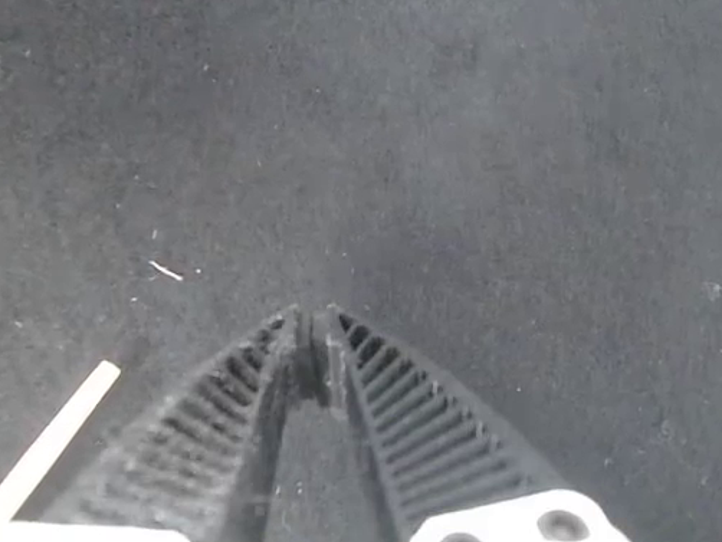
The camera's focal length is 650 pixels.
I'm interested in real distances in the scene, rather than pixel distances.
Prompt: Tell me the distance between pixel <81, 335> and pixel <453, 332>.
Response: 3.4 in.

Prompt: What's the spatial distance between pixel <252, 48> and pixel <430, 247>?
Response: 2.6 in.

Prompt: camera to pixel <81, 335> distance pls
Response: 5.8 in.

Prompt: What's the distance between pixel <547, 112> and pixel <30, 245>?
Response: 5.0 in.

